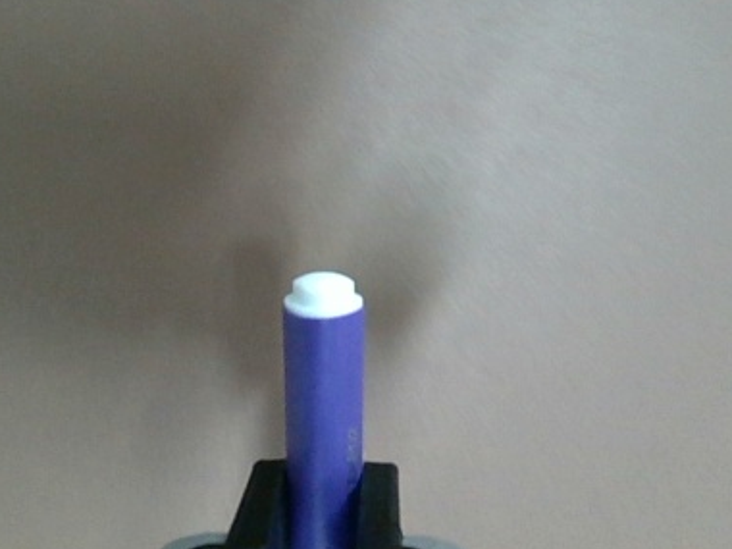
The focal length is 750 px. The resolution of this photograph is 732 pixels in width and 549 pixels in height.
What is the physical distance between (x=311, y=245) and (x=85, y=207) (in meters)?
0.06

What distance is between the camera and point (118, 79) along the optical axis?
0.575 ft

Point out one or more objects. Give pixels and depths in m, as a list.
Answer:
- slim dark purple marker pen [324,434]: 0.145 m

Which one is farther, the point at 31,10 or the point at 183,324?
the point at 183,324

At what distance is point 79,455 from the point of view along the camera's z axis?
20.3 cm

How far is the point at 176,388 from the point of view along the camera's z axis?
0.653 ft

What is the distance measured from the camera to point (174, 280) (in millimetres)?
190

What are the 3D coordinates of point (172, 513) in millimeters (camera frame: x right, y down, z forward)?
(-53, 66, 210)

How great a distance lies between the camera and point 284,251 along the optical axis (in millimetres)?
190

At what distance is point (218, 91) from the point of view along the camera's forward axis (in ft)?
0.58

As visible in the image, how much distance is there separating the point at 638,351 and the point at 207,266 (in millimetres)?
118

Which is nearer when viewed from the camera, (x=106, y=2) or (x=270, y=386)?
(x=106, y=2)

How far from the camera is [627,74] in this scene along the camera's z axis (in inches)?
7.17

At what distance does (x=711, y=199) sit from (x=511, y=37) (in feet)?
0.23

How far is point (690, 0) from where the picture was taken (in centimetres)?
17.8

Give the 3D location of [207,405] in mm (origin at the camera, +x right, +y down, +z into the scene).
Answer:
(-42, 35, 201)
